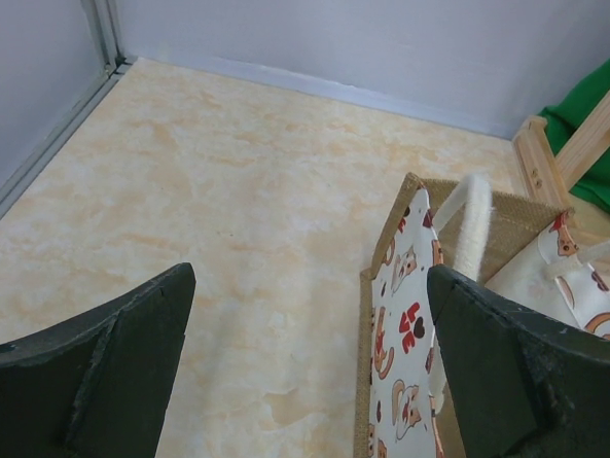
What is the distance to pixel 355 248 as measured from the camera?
45.7cm

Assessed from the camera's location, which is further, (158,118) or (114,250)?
(158,118)

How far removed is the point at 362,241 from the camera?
0.464 meters

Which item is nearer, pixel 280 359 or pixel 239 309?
pixel 280 359

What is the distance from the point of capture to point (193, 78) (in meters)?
0.613

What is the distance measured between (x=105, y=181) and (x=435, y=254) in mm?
384

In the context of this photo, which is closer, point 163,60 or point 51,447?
point 51,447

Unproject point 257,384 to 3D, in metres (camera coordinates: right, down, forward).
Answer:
(-0.041, 0.135, 0.351)

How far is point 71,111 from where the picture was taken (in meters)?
0.556

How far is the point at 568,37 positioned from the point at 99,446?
68.8 cm

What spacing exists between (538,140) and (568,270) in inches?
12.79

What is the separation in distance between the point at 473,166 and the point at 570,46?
0.210 metres

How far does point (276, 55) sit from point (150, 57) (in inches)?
8.23

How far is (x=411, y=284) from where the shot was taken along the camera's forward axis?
11.67 inches

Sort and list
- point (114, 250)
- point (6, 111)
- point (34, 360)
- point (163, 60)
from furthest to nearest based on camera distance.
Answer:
point (163, 60) > point (6, 111) > point (114, 250) > point (34, 360)

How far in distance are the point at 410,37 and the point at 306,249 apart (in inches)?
14.30

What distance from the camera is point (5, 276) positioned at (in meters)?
0.379

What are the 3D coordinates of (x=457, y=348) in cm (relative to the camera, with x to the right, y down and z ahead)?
(4.6, 3.6, 12.1)

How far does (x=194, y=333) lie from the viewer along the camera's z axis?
14.60 inches

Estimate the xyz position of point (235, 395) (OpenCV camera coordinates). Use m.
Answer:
(-0.060, 0.142, 0.343)

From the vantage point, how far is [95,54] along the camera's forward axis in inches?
24.64

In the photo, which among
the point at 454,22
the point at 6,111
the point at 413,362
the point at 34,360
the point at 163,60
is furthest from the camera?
the point at 163,60

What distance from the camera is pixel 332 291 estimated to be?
41.9 centimetres
